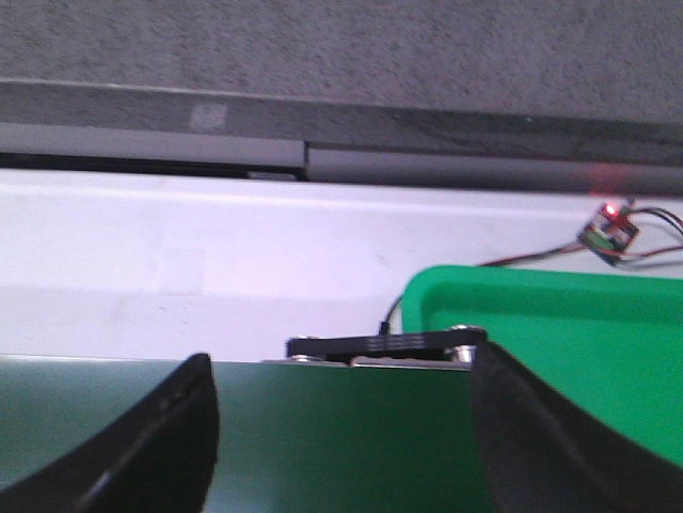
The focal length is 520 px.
(1) How much approach distance remains between the fingertips and the bright green tray at column 601, row 336? Answer in a sentence.
Solution: The approach-axis offset between the TCP and the bright green tray at column 601, row 336 is 0.233 meters.
(2) Is the bright green tray at column 601, row 336 on the left or right of the gripper as seen in the photo? Answer in a sentence.
Solution: To bring the tool in line with the bright green tray at column 601, row 336, nudge it right.
